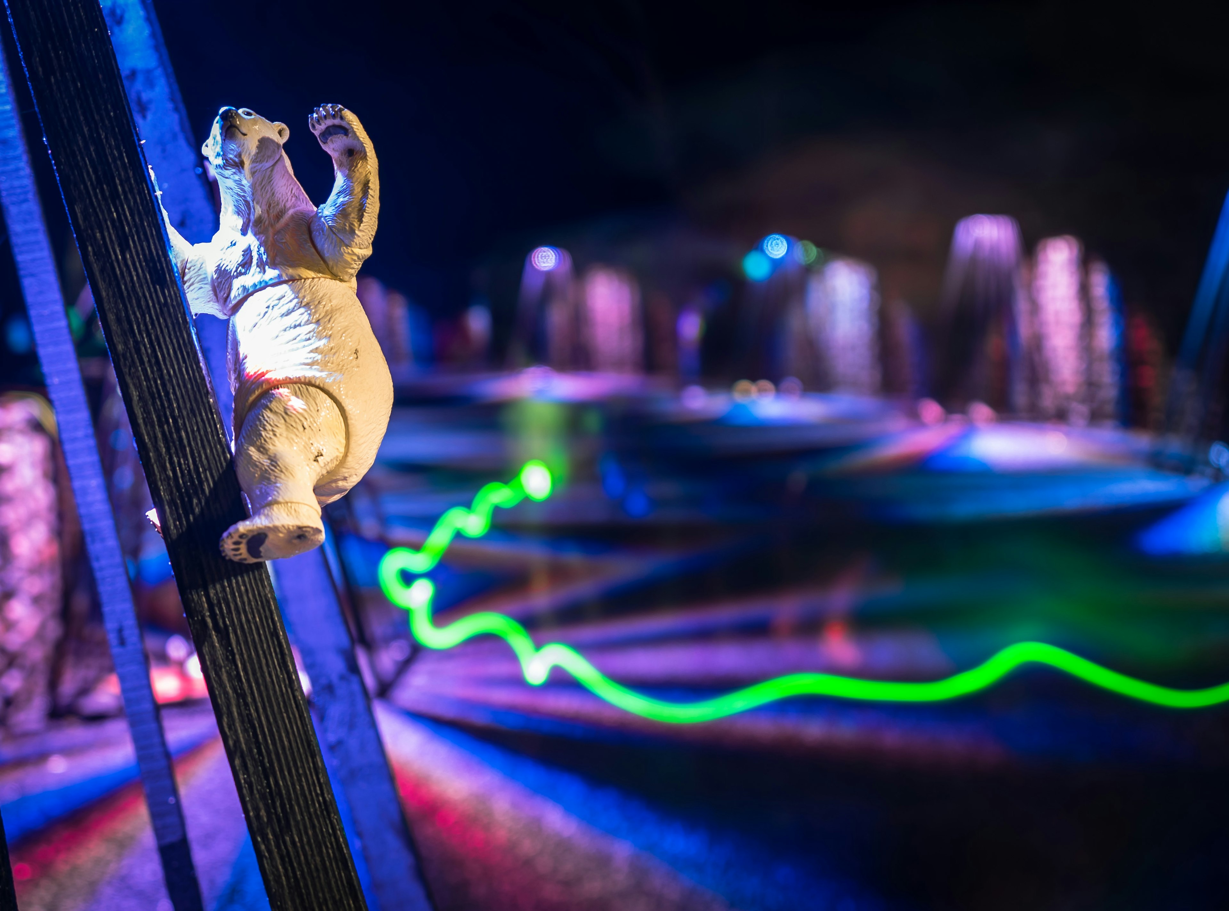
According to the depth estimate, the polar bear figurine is 21.4 centimeters from the camera.
